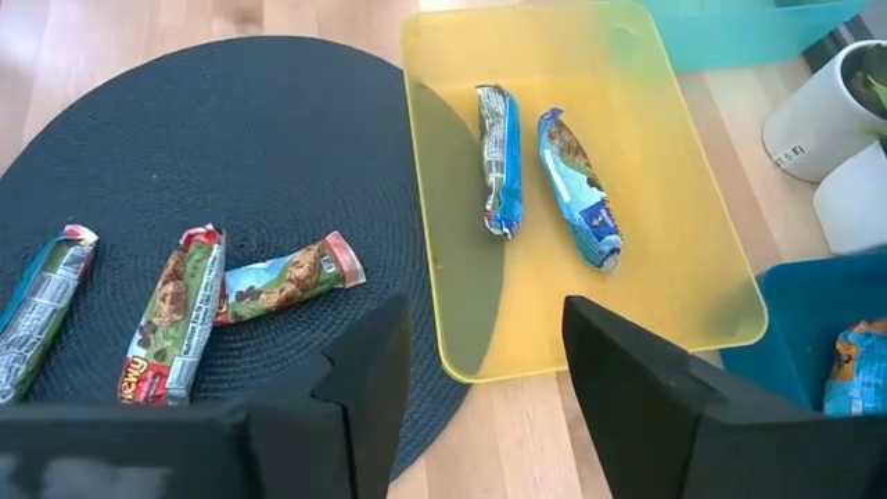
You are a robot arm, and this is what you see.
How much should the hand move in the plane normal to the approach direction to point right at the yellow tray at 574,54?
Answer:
The alignment correction needed for the yellow tray at 574,54 in the gripper frame is 3.7 in right and 3.0 in up.
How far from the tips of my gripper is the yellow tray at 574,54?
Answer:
From the fingertips, the distance to the yellow tray at 574,54 comes to 12.7 in.
